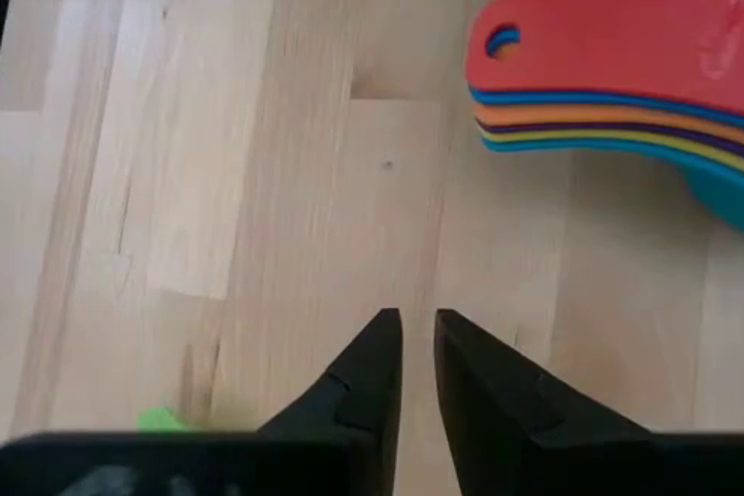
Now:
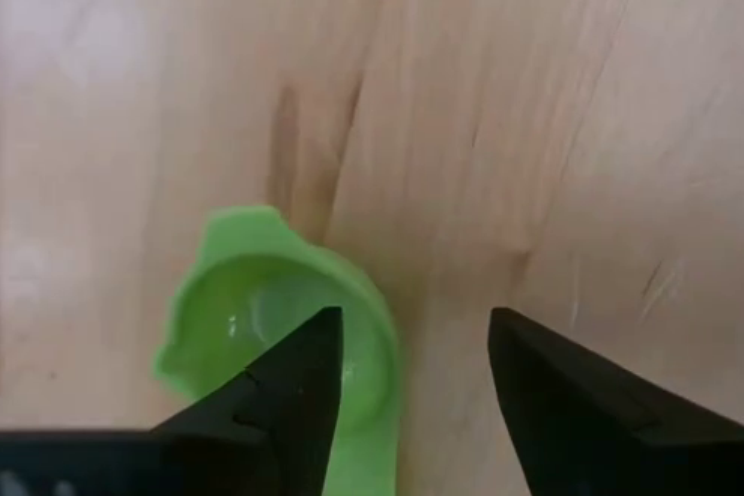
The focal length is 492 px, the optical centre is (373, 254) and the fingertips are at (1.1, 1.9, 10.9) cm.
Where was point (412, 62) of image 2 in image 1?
[240, 334]
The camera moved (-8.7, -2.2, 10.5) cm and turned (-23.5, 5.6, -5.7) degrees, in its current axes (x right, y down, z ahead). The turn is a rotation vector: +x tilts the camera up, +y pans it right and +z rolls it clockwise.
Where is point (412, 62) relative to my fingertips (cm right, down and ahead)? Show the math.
Same point in image 1: (240, 334)
Lens distortion: small
With the camera's turn undone = (240, 334) rotated by (23.5, -5.6, 5.7) degrees = (185, 111)
Disparity in x = 185 − 412 = -227 px
Pixels from centre = 185 − 373 = -188 px
Depth = (focal length × move right − pixels from centre × move ahead) / disparity = (492 × (-8.7) − (-188) × 10.5) / (-227) = (-4280.4 − (-1974)) / (-227) = -2306.4 / (-227) = 10.2 cm
Right of the camera = (x − centre x) × depth / focal length = (412 − 373) × 10.2 / 492 = 0.8 cm
Down from the camera = (y − centre y) × depth / focal length = (62 − 254) × 10.2 / 492 = -4.0 cm
From the fingertips = (right, down, depth) − fingertips = (0.8, -4.0, 10.2) − (1.1, 1.9, 10.9) = (-0.3, -5.9, -0.7) cm
If I closed now, would that point be between the fingertips? no
